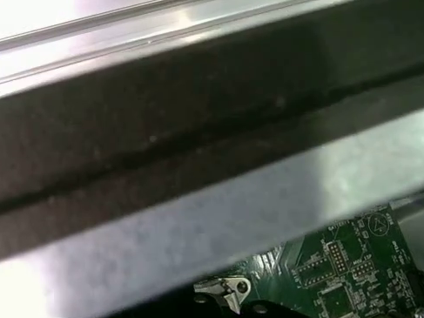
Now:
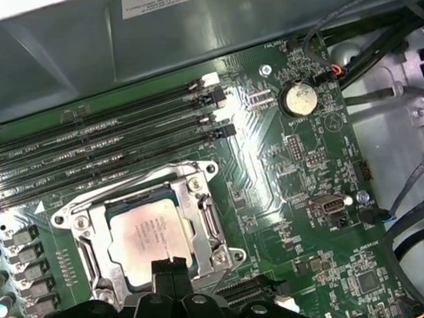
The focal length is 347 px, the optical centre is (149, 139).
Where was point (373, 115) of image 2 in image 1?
[418, 210]
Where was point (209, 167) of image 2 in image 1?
[240, 285]
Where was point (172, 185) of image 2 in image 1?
hidden
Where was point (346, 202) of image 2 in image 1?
out of view
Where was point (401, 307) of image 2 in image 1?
out of view
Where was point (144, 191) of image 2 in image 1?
out of view
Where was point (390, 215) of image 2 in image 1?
out of view
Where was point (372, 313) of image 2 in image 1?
out of view
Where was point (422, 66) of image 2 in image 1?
out of view
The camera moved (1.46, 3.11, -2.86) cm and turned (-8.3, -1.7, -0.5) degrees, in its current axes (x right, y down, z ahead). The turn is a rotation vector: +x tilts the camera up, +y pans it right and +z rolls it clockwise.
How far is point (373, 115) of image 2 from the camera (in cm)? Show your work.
Same point in image 1: (418, 210)
Lens distortion: small
Corrected for the turn = (418, 210) rotated by (8.3, 1.7, 0.5) degrees = (429, 162)
Parallax in x = 429 - 373 = 56 px
Pixels from centre = 429 - 149 = 280 px
Depth = (focal length * move right - pixels from centre * move ahead) / parallax = (347 * 1.46 - 280 * (-2.86)) / 56 = (506.62 - (-800.8)) / 56 = 1307.42 / 56 = 23.3 cm
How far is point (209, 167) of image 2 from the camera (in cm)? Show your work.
Same point in image 1: (240, 285)
Lens distortion: small
Corrected for the turn = (240, 285) rotated by (8.3, 1.7, 0.5) degrees = (245, 231)
Parallax in y = 231 - 167 = 64 px
Pixels from centre = 231 - 139 = 92 px
Depth = (focal length * move down - pixels from centre * move ahead) / parallax = (347 * 3.11 - 92 * (-2.86)) / 64 = (1079.17 - (-263.12)) / 64 = 1342.29 / 64 = 21.0 cm
